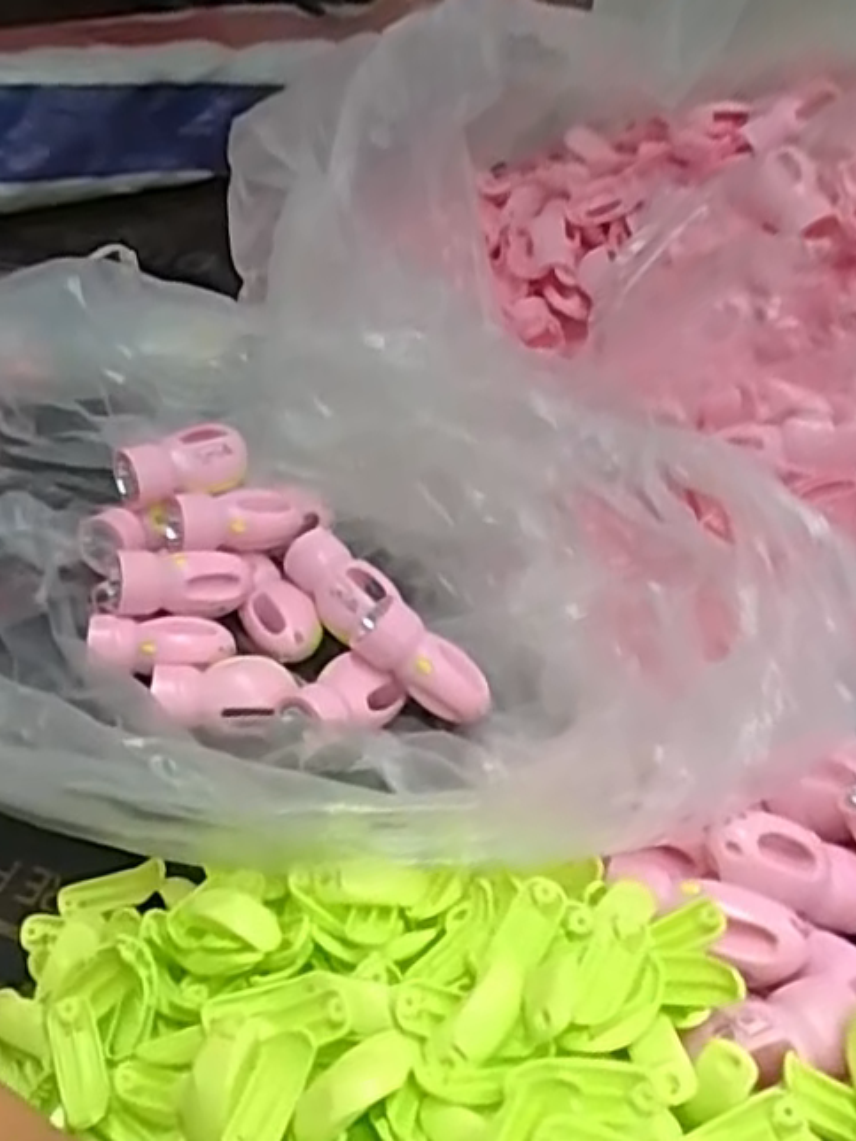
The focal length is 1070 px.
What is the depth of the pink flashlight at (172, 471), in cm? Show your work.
Endpoints: (114, 475), (247, 451)
True size ~ 6.7 cm
Size in the image = sqrt((247 - 114)**2 + (475 - 451)**2) = 135 px
Depth = focal length * true size / size in the image = 1070 * 6.7 / 135 = 53.1 cm
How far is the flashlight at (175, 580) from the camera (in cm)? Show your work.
Endpoints: (99, 587), (253, 587)
True size ~ 7.2 cm
Size in the image = 253 - 99 = 154 px
Depth = focal length * true size / size in the image = 1070 * 7.2 / 154 = 50.0 cm
